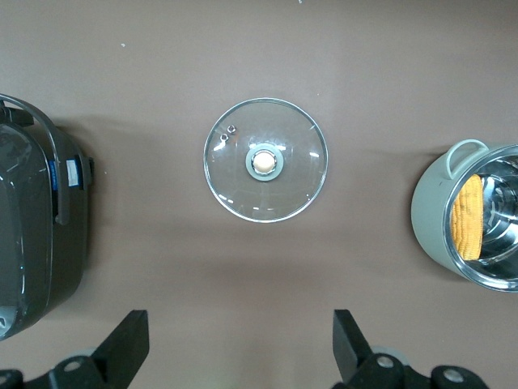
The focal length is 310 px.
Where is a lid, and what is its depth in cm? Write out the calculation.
Pixel: (265, 157)
Edge pixels: (265, 98), (265, 222)
Apparent span = 222 - 98 = 124 px
Real span ≈ 24.0 cm
Depth = focal length * real span / apparent span = 310 * 24.0 / 124 = 60.0 cm
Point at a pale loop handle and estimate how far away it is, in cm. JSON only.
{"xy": [481, 149], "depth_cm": 49.0}
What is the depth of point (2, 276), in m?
0.46
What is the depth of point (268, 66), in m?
0.59
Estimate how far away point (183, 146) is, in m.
0.61
